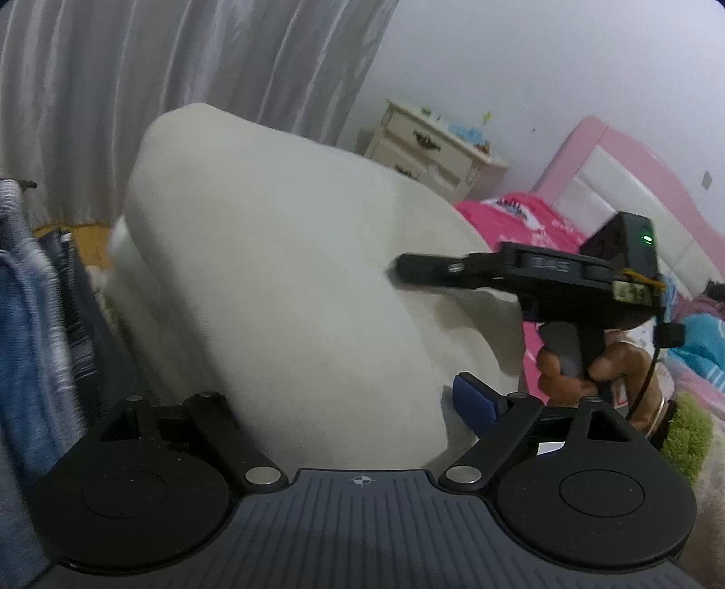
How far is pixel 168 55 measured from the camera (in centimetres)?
63.7

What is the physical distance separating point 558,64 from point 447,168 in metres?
0.81

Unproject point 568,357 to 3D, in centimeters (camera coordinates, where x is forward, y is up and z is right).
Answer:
(20.9, -4.6, 14.7)

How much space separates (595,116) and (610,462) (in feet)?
5.39

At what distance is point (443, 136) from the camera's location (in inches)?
49.09

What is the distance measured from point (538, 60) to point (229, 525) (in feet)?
5.88

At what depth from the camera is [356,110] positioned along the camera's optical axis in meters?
1.37

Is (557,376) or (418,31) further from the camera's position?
(418,31)

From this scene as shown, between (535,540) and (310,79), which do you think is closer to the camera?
(535,540)

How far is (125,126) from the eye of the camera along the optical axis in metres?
0.69

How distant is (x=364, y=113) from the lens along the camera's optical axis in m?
1.40

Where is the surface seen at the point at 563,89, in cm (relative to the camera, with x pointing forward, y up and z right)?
(113.4, 94.5, 90.8)

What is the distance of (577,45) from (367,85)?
3.410 feet

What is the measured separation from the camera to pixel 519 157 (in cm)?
139.8

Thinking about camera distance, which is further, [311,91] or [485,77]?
[485,77]

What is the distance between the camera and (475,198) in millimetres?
1350

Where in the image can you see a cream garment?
(290, 290)

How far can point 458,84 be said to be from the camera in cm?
139.6
